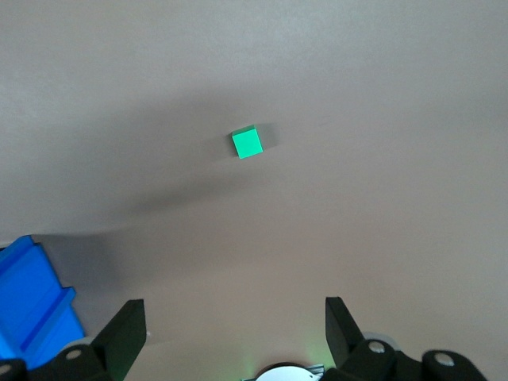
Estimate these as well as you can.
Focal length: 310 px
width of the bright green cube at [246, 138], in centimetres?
~3.6 cm
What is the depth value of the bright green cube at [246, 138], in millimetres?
~430 mm
